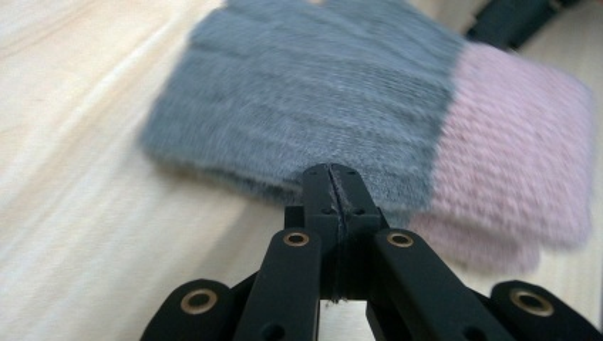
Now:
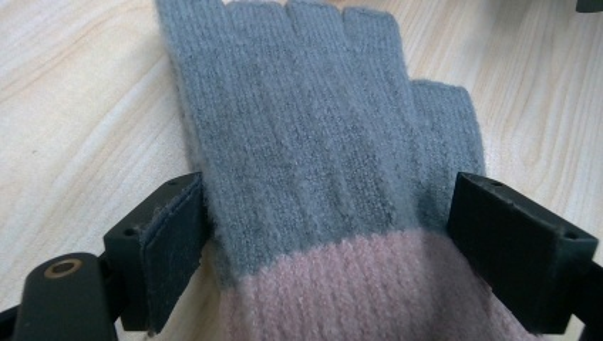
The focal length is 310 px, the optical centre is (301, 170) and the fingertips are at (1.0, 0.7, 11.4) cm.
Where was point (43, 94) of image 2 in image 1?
[50, 51]
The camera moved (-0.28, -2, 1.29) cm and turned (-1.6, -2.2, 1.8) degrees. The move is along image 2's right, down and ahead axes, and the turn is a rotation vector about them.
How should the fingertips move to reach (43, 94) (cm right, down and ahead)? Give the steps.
Match in image 1: (50, 51)
Lens distortion: small
With the camera's turn undone = (50, 51) rotated by (1.6, 2.2, -1.8) degrees = (63, 52)
Parallax in y = 52 - 94 = -42 px
Pixels from centre = 52 - 170 = -118 px
Depth = (focal length · move down - pixels from centre · move ahead) / parallax = (310 · (-2) - (-118) · 1.29) / (-42) = (-620 - (-152.22)) / (-42) = -467.78 / (-42) = 11.1 cm
Right of the camera ≈ -9.4 cm
Down from the camera ≈ -2.8 cm
Offset = (right, down, depth) - fingertips = (-9.4, -2.8, 11.1) - (1.0, 0.7, 11.4) = (-10.4, -3.5, -0.3) cm
Between the fingers? no
